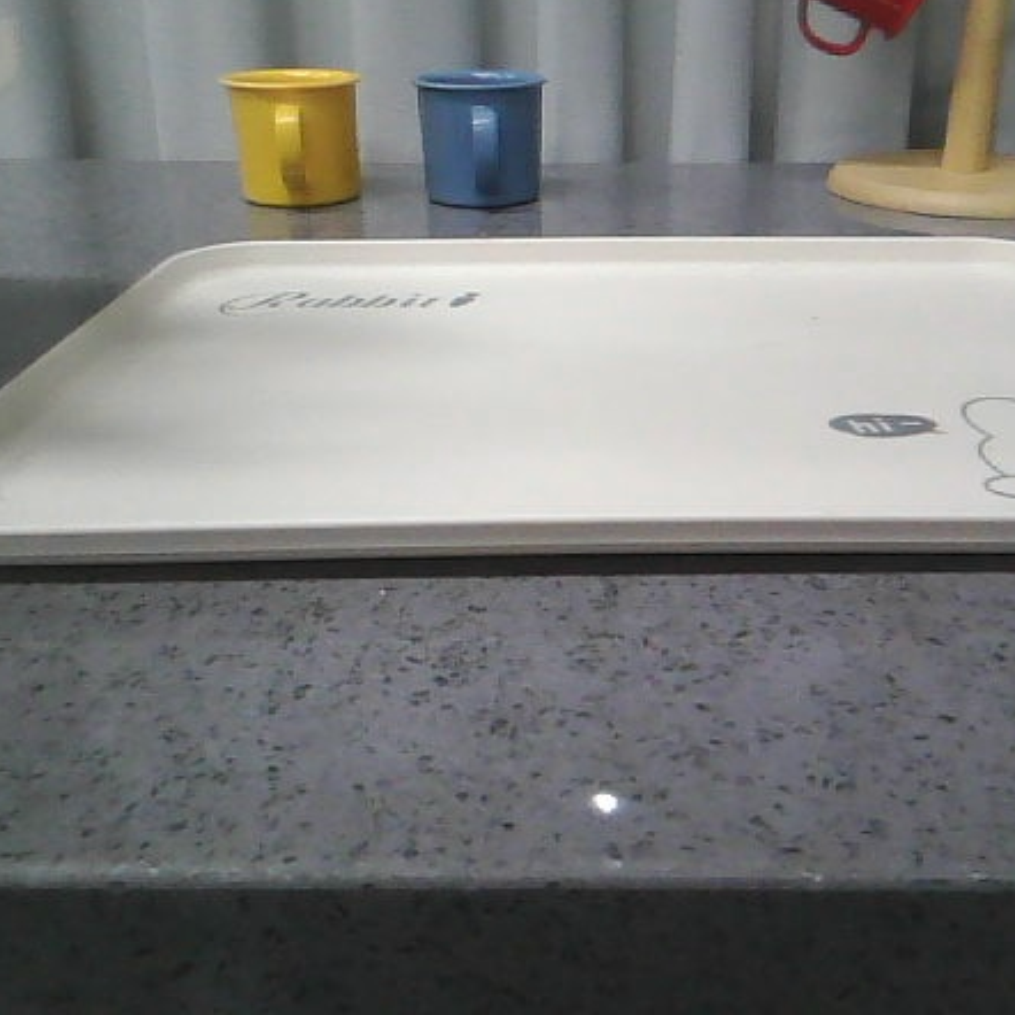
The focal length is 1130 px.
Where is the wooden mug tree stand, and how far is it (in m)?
(963, 180), 0.662 m
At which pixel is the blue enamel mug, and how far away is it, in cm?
(478, 127), 60.4 cm
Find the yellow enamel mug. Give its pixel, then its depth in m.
(295, 129), 0.600 m
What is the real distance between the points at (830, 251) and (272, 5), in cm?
47.6
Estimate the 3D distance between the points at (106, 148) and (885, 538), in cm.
76.4
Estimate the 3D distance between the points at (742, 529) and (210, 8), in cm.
63.8
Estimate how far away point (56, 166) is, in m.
0.781
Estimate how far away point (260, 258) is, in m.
0.497
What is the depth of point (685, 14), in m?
0.738
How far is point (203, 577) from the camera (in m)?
0.267
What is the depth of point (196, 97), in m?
0.757
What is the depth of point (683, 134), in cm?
76.6
